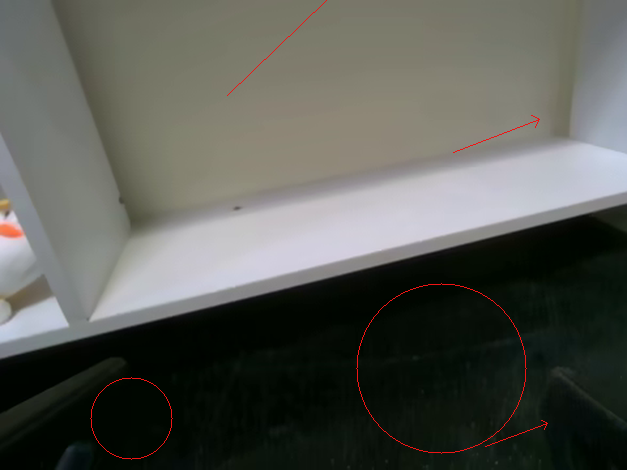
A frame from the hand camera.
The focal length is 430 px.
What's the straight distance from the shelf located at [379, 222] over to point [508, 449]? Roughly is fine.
The straight-line distance between the shelf located at [379, 222] and point [508, 449] is 8 inches.
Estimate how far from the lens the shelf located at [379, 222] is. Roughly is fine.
In this image, the depth of the shelf located at [379, 222] is roughly 14 inches.
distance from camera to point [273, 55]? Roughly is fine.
From the lens, point [273, 55] is about 17 inches away.
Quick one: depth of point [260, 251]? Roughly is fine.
Point [260, 251] has a depth from the camera of 14 inches.
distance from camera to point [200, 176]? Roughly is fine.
From where the picture was taken, point [200, 176] is about 19 inches away.
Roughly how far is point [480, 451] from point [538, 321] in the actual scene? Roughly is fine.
The straight-line distance between point [480, 451] and point [538, 321] is 5 inches.
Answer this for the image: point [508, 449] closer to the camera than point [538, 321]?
Yes.
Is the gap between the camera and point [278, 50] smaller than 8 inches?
No.
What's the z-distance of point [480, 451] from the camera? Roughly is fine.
From the lens, point [480, 451] is about 10 inches away.
